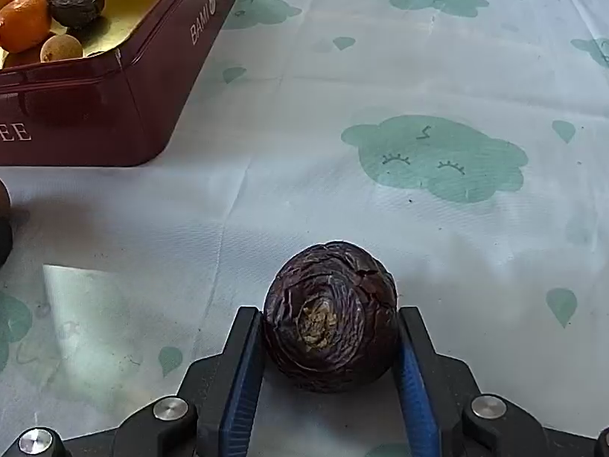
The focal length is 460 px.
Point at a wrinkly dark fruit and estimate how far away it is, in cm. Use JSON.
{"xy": [330, 330], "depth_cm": 10.5}
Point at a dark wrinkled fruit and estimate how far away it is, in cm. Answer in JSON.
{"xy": [74, 0], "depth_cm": 23.7}
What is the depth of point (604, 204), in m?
0.158
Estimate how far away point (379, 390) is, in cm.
11.8
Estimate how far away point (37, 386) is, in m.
0.114
